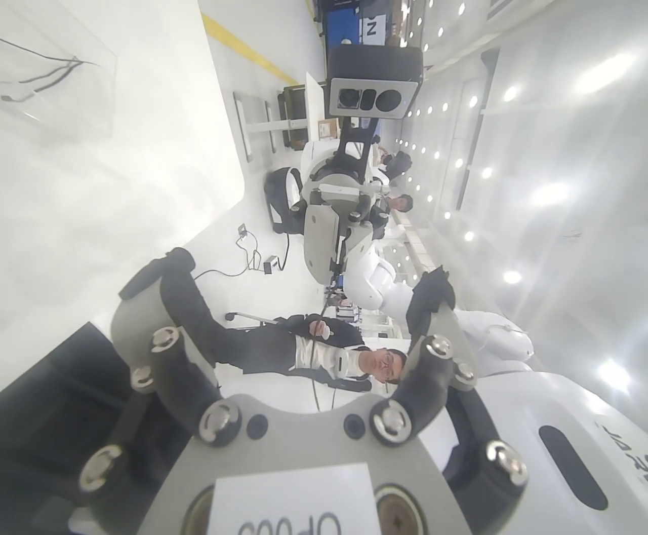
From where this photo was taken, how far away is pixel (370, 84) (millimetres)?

157

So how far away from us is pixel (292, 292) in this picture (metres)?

3.255

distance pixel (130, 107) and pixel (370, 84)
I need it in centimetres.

32.5

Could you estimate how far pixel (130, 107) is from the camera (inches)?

11.7

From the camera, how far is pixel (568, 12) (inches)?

128.1

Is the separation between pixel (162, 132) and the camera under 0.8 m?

yes

